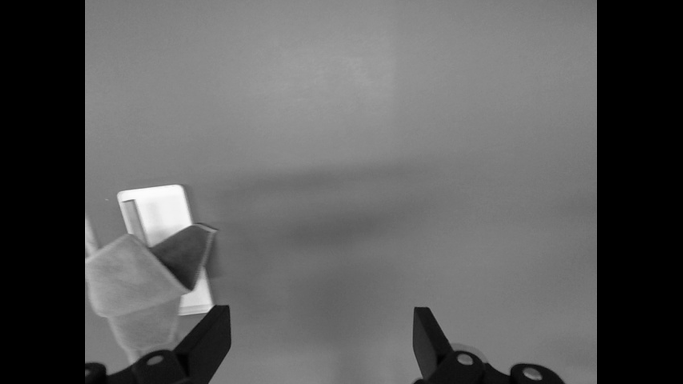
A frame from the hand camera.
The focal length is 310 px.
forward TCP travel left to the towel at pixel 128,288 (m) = 0.230
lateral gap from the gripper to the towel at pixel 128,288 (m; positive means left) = 0.270
